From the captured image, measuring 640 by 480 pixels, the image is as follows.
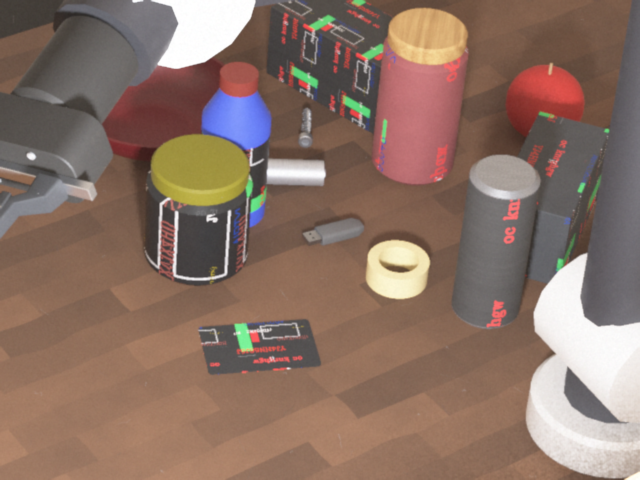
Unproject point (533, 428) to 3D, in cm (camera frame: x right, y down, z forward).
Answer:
(15.5, 13.7, 168.9)

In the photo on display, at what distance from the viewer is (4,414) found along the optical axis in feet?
5.508

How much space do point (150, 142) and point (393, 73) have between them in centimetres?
22.1

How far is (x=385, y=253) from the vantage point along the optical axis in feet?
6.011

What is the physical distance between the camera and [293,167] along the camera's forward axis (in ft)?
6.246

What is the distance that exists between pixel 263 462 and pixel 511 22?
0.633m

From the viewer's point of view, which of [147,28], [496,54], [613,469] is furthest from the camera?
[496,54]

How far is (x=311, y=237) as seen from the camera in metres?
1.853

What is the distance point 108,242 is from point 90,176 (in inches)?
21.38

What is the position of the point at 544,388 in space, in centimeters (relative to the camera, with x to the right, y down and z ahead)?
(16.3, 10.8, 169.1)

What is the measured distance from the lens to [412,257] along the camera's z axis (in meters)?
1.832

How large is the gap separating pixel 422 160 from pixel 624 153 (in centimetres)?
39.4

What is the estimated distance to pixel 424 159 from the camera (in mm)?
1905

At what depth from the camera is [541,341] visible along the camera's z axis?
5.857 feet

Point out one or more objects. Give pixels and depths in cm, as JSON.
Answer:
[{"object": "plug", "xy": [334, 232], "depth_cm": 185.6}, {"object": "jar", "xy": [420, 96], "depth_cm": 186.5}]

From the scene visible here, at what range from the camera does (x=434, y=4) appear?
214.8 centimetres

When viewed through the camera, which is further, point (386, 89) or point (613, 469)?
point (386, 89)

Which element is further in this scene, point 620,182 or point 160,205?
point 160,205
